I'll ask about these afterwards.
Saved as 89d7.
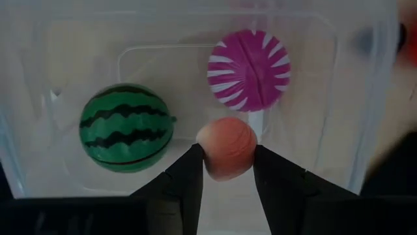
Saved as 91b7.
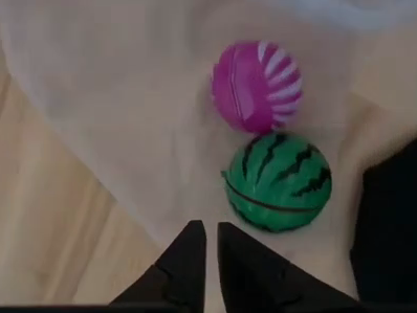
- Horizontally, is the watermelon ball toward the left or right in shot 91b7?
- right
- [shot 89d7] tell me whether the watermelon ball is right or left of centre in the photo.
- left
